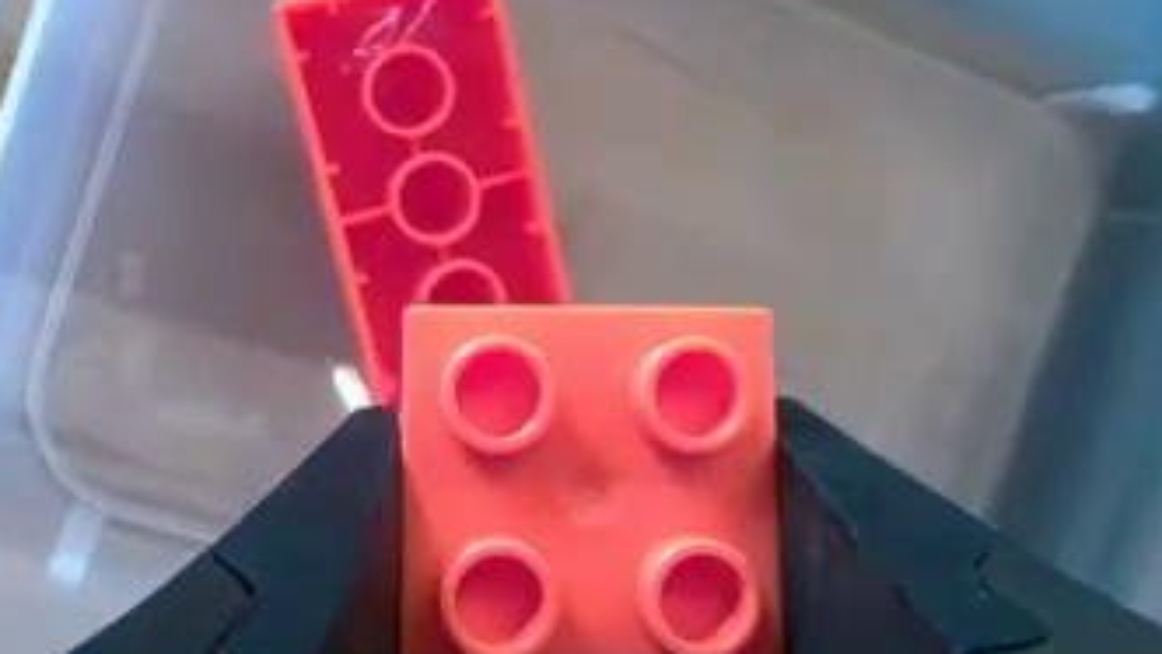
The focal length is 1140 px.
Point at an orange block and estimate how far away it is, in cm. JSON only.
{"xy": [589, 575], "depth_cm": 9.0}
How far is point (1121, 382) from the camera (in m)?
0.213
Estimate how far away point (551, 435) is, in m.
0.092
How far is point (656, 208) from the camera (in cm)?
20.0
